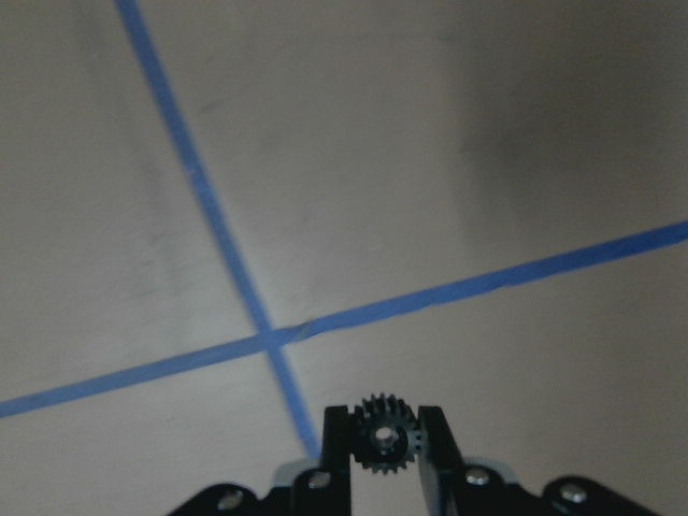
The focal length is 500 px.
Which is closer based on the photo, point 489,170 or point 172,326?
point 489,170

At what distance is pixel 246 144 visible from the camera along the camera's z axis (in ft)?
0.78

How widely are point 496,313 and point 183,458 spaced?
19.8cm

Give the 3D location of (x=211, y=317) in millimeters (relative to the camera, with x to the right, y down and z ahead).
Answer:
(-72, 32, 266)

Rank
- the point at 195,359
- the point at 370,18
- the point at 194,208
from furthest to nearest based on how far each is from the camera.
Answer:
the point at 195,359, the point at 194,208, the point at 370,18

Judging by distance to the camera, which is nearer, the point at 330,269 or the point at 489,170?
the point at 489,170

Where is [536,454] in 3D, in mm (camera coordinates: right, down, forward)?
(104, 107, 272)

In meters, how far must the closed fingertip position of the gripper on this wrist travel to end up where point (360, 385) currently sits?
0.11

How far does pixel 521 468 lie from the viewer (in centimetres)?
27.5

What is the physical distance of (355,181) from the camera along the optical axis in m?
0.24

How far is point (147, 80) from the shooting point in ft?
0.77

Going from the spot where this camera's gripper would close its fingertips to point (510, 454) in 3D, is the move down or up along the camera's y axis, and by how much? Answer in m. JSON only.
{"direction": "down", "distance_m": 0.050}

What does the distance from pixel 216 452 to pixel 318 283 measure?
12.2 cm

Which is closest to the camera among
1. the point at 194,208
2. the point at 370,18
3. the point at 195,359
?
the point at 370,18

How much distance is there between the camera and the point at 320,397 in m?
0.27

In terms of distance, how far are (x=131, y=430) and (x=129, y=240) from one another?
116 mm

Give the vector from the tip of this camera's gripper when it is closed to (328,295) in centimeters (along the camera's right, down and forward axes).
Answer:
(-2.1, -3.9, 9.6)

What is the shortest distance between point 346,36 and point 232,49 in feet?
0.17

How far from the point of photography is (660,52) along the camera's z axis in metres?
0.21

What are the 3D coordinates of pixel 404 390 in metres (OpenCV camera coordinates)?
(0.031, 0.071, 0.268)

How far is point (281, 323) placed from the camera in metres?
0.26

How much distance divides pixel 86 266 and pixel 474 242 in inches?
7.90

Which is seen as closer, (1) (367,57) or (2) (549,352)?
(1) (367,57)

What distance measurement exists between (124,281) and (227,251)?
60mm

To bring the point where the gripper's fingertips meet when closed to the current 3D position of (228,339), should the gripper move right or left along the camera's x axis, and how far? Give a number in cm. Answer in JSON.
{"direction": "left", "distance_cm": 7.5}

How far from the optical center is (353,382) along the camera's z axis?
269 millimetres

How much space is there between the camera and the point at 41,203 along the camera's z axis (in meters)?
0.26
